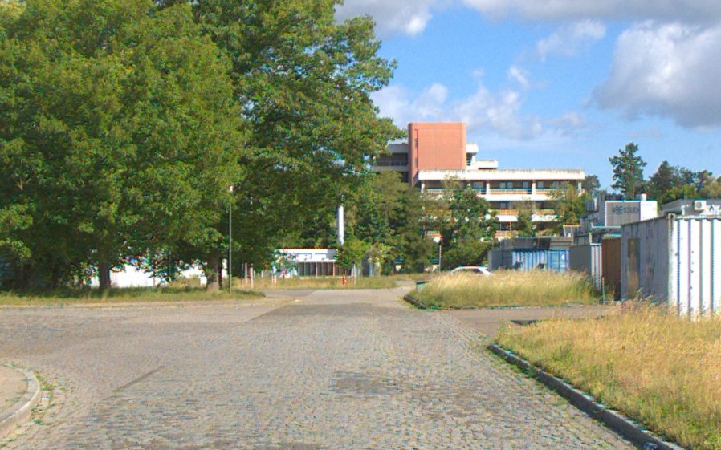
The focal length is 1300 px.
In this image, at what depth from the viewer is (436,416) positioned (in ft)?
44.2

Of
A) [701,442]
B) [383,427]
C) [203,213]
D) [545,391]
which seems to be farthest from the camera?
[203,213]

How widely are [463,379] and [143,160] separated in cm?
3530

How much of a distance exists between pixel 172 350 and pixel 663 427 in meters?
14.1

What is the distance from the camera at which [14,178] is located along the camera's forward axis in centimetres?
5056

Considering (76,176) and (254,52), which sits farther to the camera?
(254,52)

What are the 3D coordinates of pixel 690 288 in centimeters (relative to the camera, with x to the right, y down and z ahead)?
(761, 139, 2975)

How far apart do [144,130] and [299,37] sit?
1967 centimetres

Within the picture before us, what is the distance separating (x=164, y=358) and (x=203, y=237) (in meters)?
43.8

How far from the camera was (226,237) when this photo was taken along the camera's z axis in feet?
219

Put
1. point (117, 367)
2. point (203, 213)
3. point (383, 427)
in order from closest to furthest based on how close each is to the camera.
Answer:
1. point (383, 427)
2. point (117, 367)
3. point (203, 213)

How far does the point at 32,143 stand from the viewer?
5217 cm

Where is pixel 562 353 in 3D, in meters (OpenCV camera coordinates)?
(3.07, 1.85, 19.55)

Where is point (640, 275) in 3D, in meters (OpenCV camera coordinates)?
(7.18, 1.24, 33.07)

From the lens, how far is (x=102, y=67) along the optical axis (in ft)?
169

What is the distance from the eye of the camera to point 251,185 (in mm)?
65228

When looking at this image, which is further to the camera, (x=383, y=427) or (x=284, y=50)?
(x=284, y=50)

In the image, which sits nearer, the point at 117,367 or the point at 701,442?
the point at 701,442

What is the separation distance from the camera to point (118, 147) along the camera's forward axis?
5054 centimetres

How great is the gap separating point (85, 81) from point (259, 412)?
39.0 m

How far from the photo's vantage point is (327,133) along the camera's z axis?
6423 centimetres

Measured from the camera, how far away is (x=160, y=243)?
55.6 metres

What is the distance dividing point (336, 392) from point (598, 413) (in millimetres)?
3351
